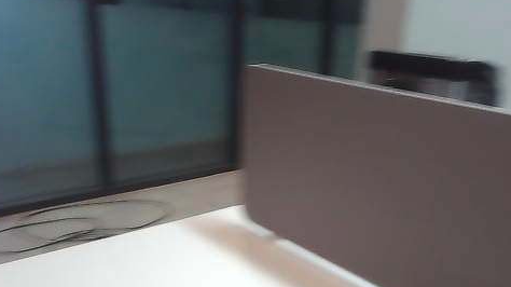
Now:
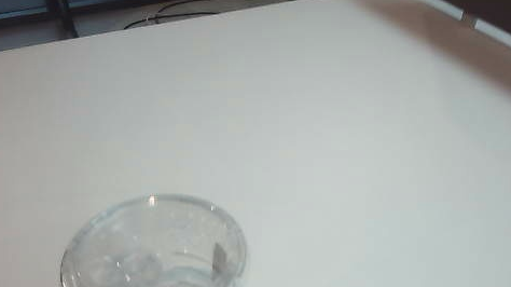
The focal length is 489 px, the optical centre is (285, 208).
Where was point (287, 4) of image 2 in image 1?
[130, 234]
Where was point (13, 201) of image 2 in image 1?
out of view
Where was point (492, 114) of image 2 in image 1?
out of view
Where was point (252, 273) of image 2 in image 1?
out of view
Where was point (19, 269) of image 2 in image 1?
out of view
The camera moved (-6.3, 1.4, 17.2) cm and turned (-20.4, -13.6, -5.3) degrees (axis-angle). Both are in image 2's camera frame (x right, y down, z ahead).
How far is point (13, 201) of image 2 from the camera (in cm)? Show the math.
In image 1: out of view, so can't triangulate
Depth ≈ 44.6 cm
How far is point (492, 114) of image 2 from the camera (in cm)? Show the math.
In image 1: out of view, so can't triangulate
Depth ≈ 58.1 cm
